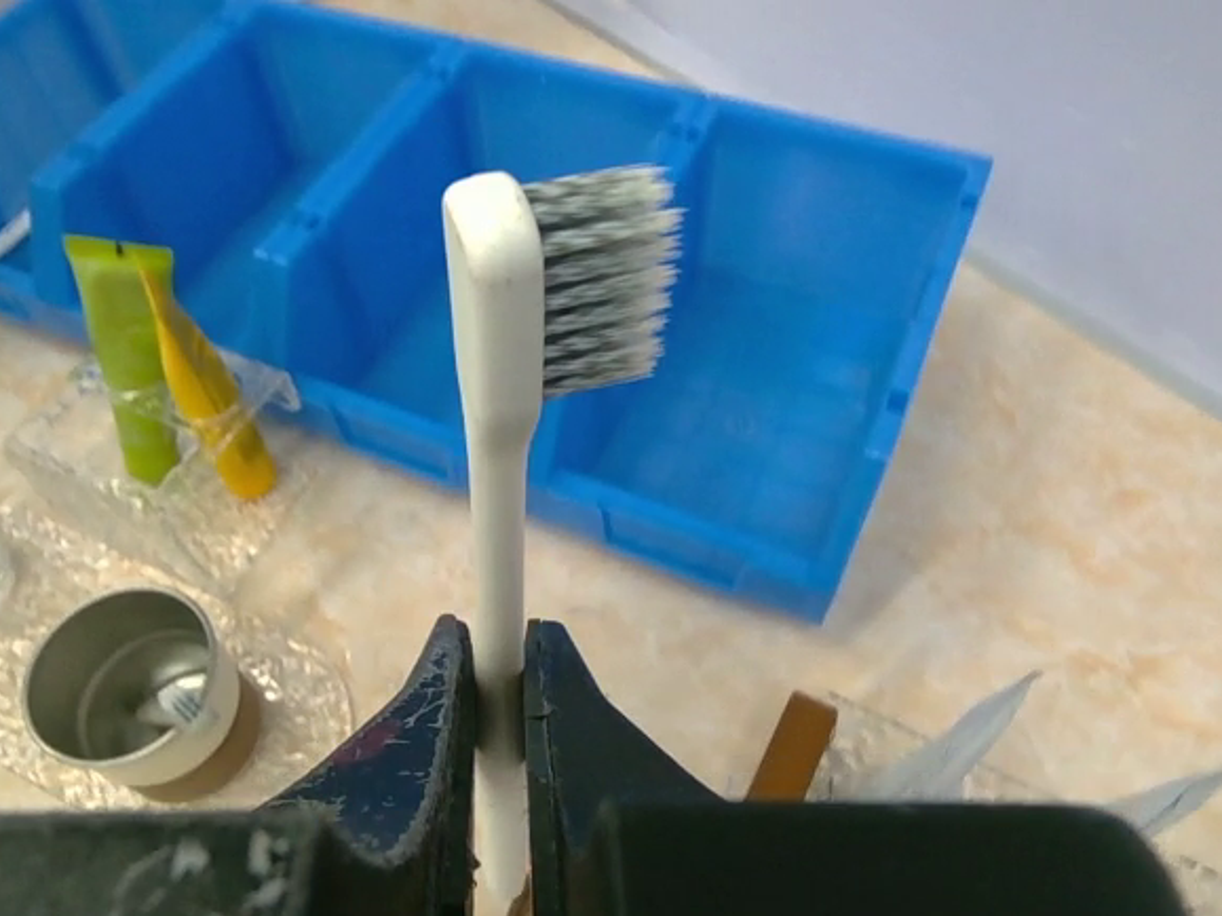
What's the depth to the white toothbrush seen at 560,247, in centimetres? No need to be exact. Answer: 9 centimetres
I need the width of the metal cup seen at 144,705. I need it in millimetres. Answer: 98 millimetres
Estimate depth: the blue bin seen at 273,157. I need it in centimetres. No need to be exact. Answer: 63 centimetres
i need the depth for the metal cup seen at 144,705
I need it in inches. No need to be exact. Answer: 17 inches
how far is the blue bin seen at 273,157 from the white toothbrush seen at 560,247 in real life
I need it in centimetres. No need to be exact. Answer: 61 centimetres
